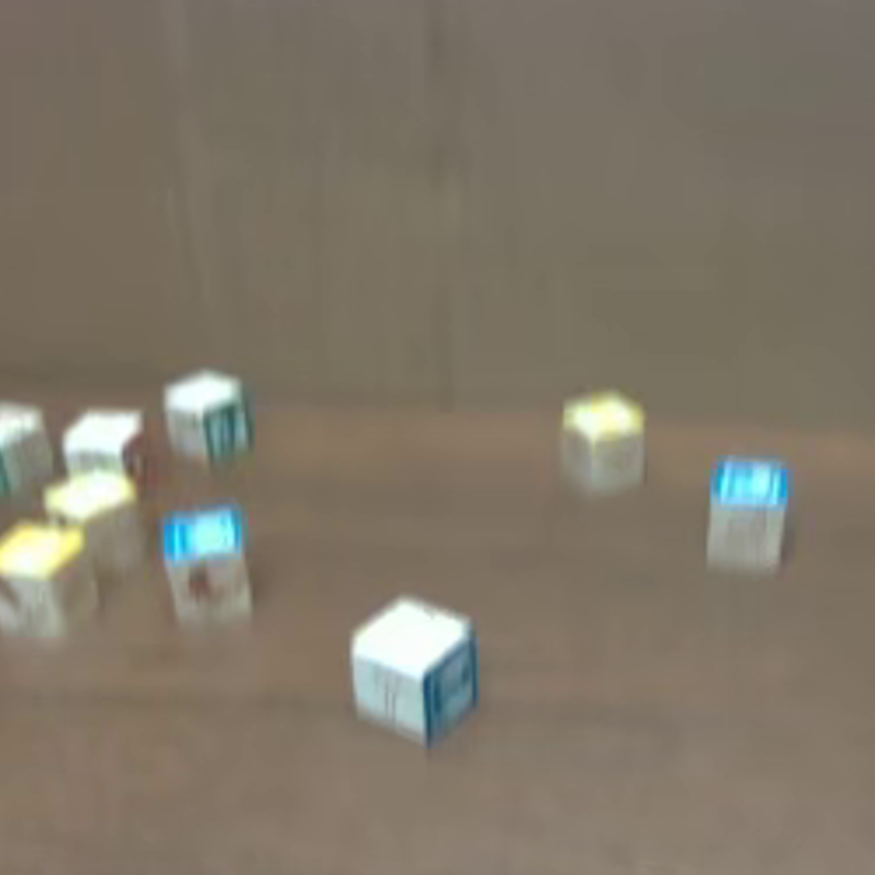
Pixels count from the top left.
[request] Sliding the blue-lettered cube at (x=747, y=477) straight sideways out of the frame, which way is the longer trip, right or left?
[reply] left
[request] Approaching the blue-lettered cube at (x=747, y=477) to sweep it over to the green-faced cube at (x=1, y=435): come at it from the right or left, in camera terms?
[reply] right
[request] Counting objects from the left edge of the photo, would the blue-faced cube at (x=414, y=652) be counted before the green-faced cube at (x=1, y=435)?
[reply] no
